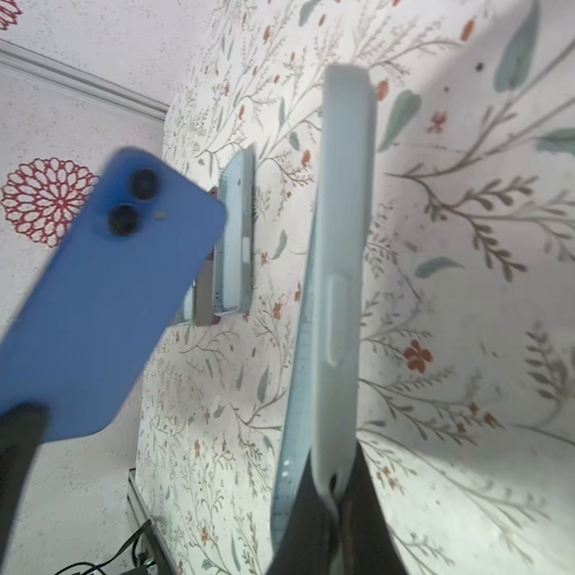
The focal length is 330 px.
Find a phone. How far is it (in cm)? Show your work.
Location: (95, 314)
Opposite edges: (35, 285), (150, 354)
Size in pixels = √((150 - 35)² + (354 - 285)²) = 134 px
Physical size ≈ 6.7 cm
Depth = focal length × physical size / size in pixels = 330 × 6.7 / 134 = 16.5 cm
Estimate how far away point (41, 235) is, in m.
0.63
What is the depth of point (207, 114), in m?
0.48
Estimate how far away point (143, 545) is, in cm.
46.4
